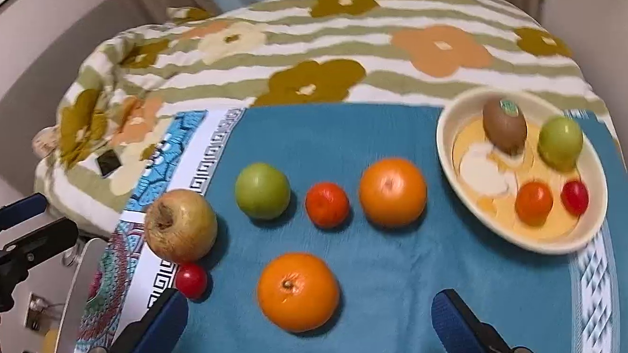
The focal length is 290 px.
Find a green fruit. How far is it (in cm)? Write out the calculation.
Pixel: (261, 189)
Opposite edges: (236, 179), (288, 205)
Span in pixels = √((288 - 236)² + (205 - 179)²) = 58 px
True span ≈ 5.2 cm
Distance from the camera = focal length × true span / span in pixels = 290 × 5.2 / 58 = 26.0 cm
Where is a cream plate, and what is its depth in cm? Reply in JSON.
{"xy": [466, 108], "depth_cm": 26.7}
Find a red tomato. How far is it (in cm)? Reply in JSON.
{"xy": [190, 276], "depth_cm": 24.1}
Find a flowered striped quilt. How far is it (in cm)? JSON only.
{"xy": [410, 46], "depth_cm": 67.0}
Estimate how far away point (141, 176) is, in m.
0.364
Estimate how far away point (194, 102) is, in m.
0.777
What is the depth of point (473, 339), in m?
0.072
